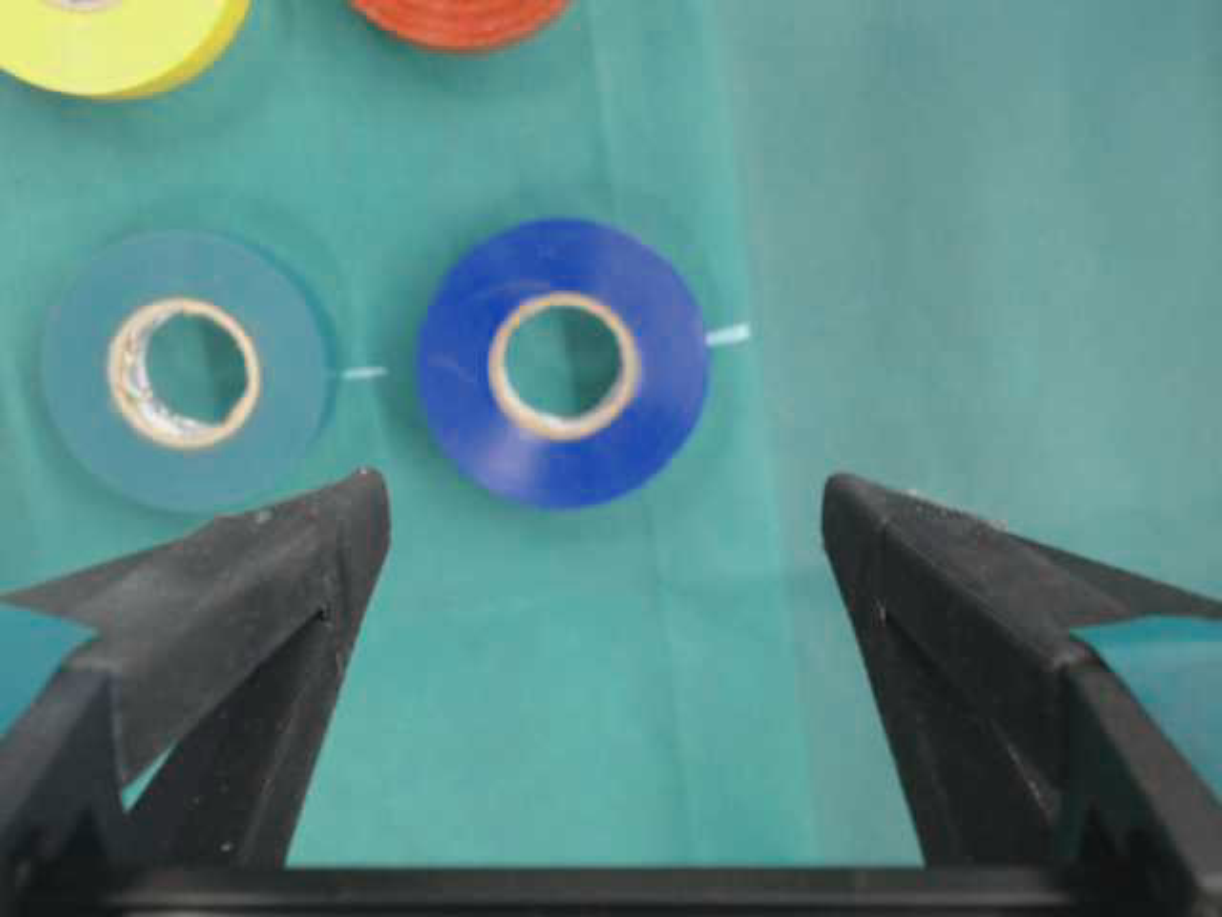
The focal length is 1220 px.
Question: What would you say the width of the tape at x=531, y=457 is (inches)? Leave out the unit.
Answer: 3.0

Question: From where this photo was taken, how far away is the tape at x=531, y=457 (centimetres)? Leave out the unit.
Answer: 31.9

